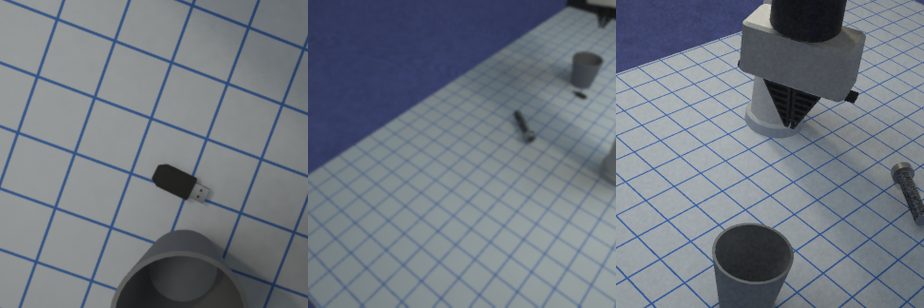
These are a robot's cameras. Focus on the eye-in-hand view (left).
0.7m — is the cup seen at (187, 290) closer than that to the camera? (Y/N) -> Y.
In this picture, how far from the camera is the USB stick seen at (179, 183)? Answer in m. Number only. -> 0.329
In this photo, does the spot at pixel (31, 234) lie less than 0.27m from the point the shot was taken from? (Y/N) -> N.
